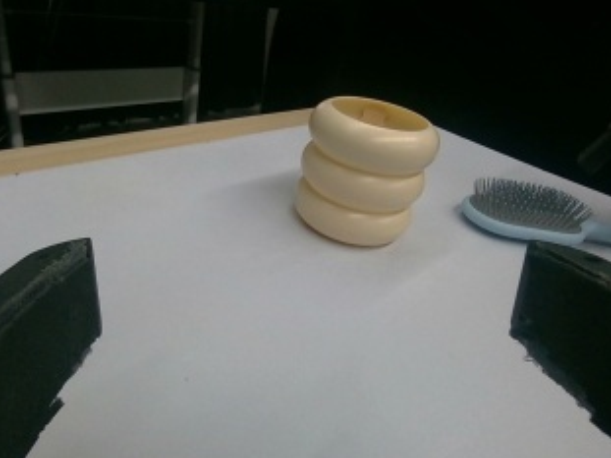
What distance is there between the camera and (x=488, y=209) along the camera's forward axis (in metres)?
0.44

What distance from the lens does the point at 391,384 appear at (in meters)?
0.25

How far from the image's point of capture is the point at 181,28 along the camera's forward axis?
172.6 cm

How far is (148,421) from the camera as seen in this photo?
0.644 feet

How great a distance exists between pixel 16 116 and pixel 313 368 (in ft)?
5.16

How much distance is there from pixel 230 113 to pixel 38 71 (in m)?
1.16

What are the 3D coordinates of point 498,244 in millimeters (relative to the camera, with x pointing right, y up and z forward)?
(179, -15, 416)

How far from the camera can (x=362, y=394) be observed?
23.9 cm

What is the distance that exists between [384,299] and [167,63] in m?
1.76

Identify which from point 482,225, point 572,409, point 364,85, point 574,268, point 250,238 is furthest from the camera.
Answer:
point 364,85

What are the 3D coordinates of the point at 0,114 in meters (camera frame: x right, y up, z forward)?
(-1.074, 0.403, 1.403)

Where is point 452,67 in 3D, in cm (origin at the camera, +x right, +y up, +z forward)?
(32.2, 35.5, 96.4)

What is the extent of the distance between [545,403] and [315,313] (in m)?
0.14

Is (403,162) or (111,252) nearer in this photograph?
(111,252)

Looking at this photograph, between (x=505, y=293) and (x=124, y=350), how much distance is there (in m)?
0.29

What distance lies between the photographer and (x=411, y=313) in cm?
30.6

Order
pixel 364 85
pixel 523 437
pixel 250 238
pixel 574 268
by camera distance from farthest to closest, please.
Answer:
pixel 364 85
pixel 250 238
pixel 523 437
pixel 574 268

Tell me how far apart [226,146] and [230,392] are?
315 mm

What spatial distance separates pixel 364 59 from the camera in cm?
126.4

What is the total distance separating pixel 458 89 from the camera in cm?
95.8

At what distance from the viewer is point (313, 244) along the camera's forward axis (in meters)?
0.35

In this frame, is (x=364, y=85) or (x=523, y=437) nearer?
(x=523, y=437)

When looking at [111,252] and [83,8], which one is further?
[83,8]
